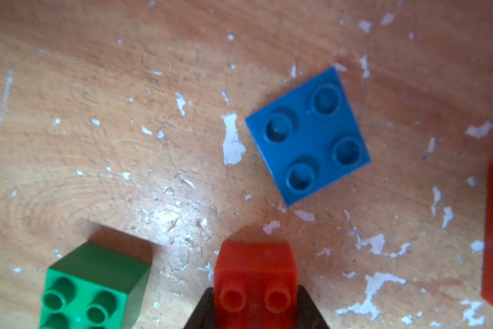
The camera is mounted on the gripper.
Prompt: Are the jaws nearer the green brick at column 94, row 297 or the red brick at column 254, row 271? Answer in JSON.
Response: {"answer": "red brick"}

Prompt: Work out how much the end effector should move sideways and vertically to point at the blue brick at column 308, row 137. Use mm. Answer in JSON. Use signs: + is left and down.
Response: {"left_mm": -16, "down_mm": -69}

Prompt: Say the depth of the blue brick at column 308, row 137. Use mm. Answer in JSON.
Response: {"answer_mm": 67}

